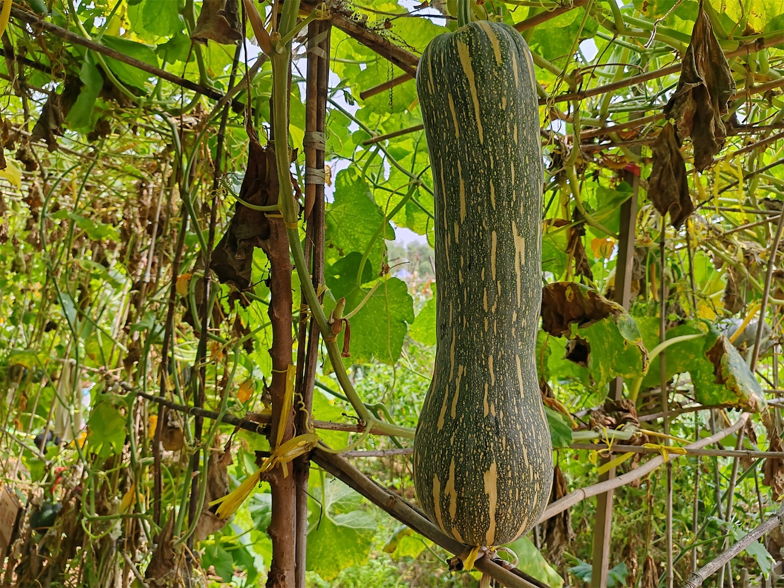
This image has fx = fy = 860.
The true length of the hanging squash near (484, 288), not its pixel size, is 48.1 cm.
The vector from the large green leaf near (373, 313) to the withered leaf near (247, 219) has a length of 42.0 cm.
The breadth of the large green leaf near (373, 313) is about 15.5 cm.
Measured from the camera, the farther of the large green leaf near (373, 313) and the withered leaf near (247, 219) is the large green leaf.
